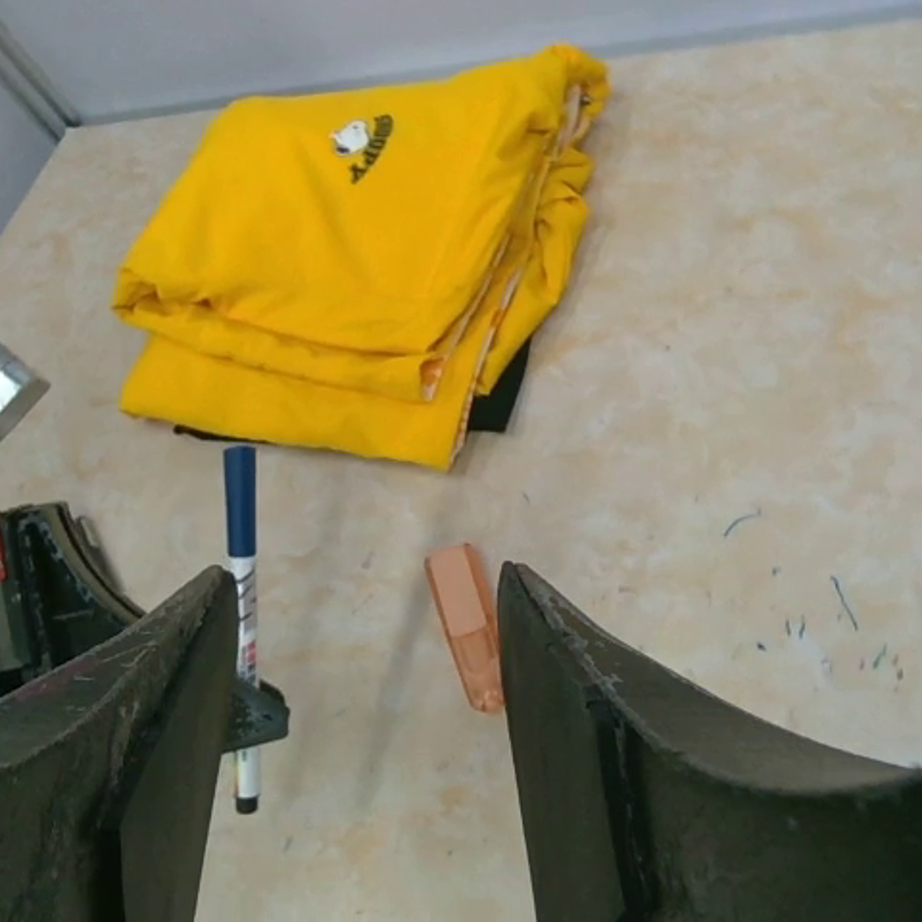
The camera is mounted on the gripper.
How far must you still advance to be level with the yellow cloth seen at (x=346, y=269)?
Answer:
34.0 centimetres
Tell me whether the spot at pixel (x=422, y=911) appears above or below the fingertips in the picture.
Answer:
below
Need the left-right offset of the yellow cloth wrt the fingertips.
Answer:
2.2 centimetres left
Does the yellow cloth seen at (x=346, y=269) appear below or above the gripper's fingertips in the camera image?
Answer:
above
